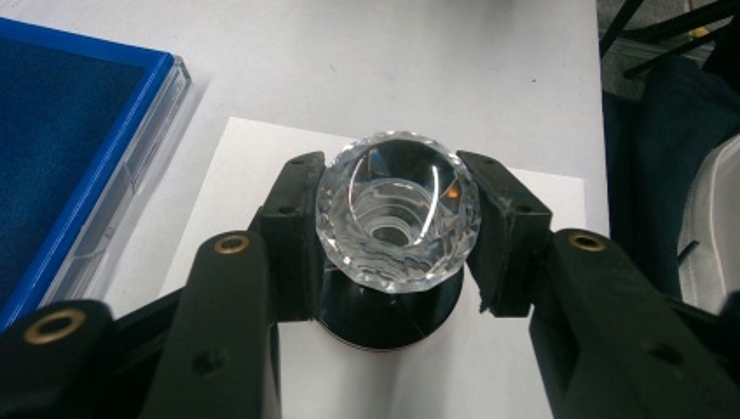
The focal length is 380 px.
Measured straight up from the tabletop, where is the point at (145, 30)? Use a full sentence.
Measured up from the tabletop, the point at (145, 30) is at 0.0cm.

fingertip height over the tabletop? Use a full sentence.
To bring its tips level with the tabletop, the hand must descend 3.6cm.

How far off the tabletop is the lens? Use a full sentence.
The camera is 13.3cm above the tabletop.

